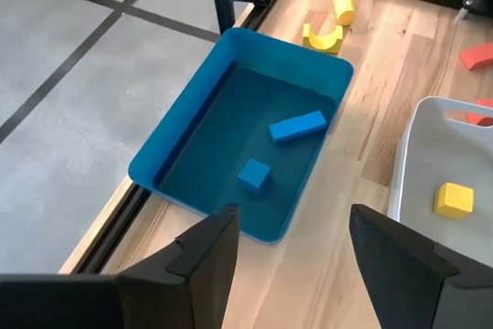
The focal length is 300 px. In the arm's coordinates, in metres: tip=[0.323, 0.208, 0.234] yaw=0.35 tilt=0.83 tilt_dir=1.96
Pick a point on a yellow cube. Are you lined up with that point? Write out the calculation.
Yellow cube: at (455, 196)
Spot straight below the gripper: (291, 286)
Gap right in the picture ≈ 0.189 m
Gap up in the picture ≈ 0.092 m
Picture right, in the arm's axes = (cos(yaw), sin(yaw)) = (cos(0.35), sin(0.35)) = (0.939, 0.343)
Picture up, in the arm's axes = (-sin(yaw), cos(yaw)) = (-0.343, 0.939)
Move = gap right * picture right + gap up * picture up = 0.189 * (0.939, 0.343) + 0.092 * (-0.343, 0.939) = (0.146, 0.151) m
New position = tip + move = (0.323, 0.208) + (0.146, 0.151) = (0.469, 0.359) m
Length of the move = sqrt(0.146^2 + 0.151^2) = 0.210 m
Lined up (within 0.02 m)? 0.210 >= 0.02, so no
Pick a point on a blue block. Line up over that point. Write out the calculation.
Blue block: at (306, 123)
Spot straight below the gripper: (291, 286)
Gap right in the picture ≈ 0.025 m
Gap up in the picture ≈ 0.202 m
Picture right, in the arm's axes = (cos(yaw), sin(yaw)) = (cos(0.35), sin(0.35)) = (0.939, 0.343)
Picture up, in the arm's axes = (-sin(yaw), cos(yaw)) = (-0.343, 0.939)
Move = gap right * picture right + gap up * picture up = 0.025 * (0.939, 0.343) + 0.202 * (-0.343, 0.939) = (-0.046, 0.198) m
New position = tip + move = (0.323, 0.208) + (-0.046, 0.198) = (0.277, 0.406) m
Length of the move = sqrt((-0.046)^2 + 0.198^2) = 0.203 m
Lined up already (within 0.02 m)? 0.203 >= 0.02, so no
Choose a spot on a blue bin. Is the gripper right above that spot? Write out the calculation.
Blue bin: at (264, 81)
Spot straight below the gripper: (291, 286)
Gap right in the picture ≈ -0.034 m
Gap up in the picture ≈ 0.288 m
Picture right, in the arm's axes = (cos(yaw), sin(yaw)) = (cos(0.35), sin(0.35)) = (0.939, 0.343)
Picture up, in the arm's axes = (-sin(yaw), cos(yaw)) = (-0.343, 0.939)
Move = gap right * picture right + gap up * picture up = -0.034 * (0.939, 0.343) + 0.288 * (-0.343, 0.939) = (-0.131, 0.259) m
New position = tip + move = (0.323, 0.208) + (-0.131, 0.259) = (0.192, 0.467) m
Length of the move = sqrt((-0.131)^2 + 0.259^2) = 0.290 m
Lined up (within 0.02 m)? 0.290 >= 0.02, so no
